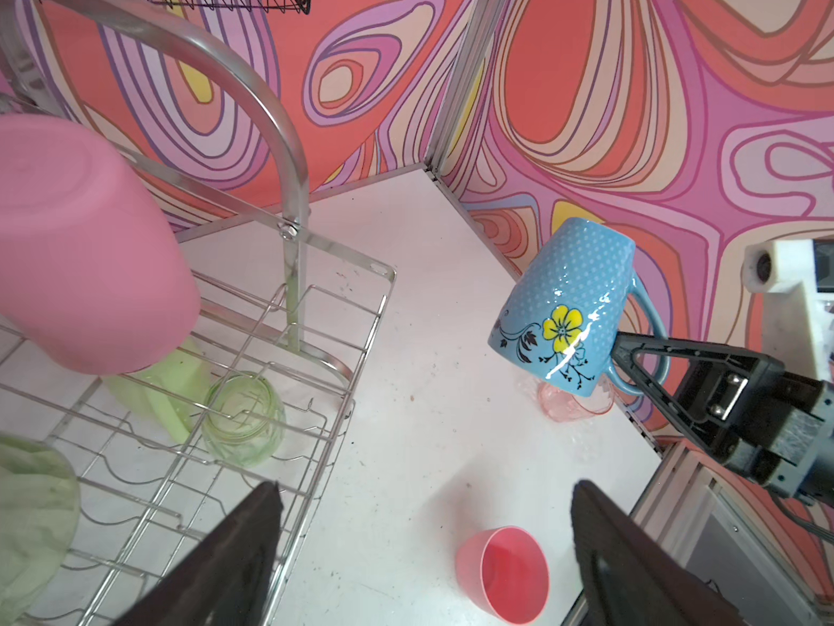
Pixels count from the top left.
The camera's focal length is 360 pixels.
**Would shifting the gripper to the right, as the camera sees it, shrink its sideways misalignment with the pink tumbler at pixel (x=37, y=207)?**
no

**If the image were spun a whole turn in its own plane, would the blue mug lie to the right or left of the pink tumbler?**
right

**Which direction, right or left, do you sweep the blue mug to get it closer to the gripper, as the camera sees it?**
left

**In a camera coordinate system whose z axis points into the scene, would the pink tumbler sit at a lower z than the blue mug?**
yes

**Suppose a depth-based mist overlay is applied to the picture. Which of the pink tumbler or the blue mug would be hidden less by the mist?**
the pink tumbler

